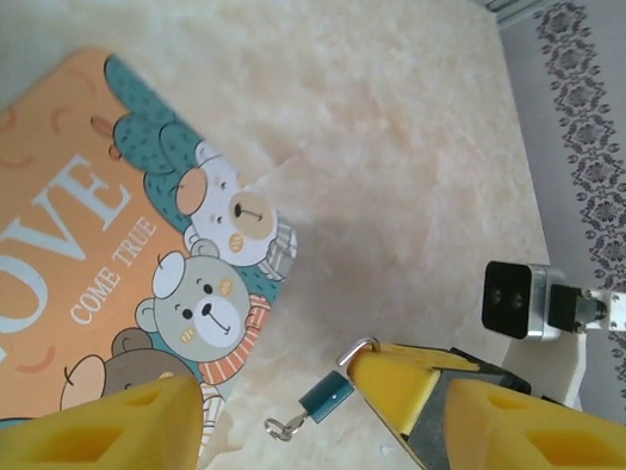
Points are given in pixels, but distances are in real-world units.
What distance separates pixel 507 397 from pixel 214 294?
0.14 m

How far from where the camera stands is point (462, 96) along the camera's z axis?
0.58 metres

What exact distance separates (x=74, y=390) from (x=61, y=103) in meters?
0.10

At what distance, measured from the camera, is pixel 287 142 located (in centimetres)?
35.0

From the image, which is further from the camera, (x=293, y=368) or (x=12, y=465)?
(x=293, y=368)

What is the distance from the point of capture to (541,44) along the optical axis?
732mm

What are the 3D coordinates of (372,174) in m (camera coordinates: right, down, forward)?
(0.053, -0.053, 0.416)

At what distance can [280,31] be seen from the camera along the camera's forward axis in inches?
14.42

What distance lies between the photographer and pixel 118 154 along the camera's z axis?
0.595 feet

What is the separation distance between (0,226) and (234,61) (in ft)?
0.72

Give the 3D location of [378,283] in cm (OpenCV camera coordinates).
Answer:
(5.5, 4.0, 39.3)

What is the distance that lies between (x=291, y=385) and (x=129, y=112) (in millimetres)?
202

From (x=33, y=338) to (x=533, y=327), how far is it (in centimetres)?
22.2

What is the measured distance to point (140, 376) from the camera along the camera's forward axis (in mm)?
172

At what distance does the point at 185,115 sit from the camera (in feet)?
0.96

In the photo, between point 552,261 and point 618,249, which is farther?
point 552,261

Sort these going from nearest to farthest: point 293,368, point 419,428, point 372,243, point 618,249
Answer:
1. point 419,428
2. point 293,368
3. point 372,243
4. point 618,249

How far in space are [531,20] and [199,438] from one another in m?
0.84

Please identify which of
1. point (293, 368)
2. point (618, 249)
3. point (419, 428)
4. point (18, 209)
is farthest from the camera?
point (618, 249)

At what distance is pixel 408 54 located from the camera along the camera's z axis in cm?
50.2

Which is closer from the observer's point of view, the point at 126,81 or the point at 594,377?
the point at 126,81

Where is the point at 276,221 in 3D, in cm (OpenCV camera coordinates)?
(-1.8, -0.7, 23.0)

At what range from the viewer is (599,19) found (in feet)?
2.22
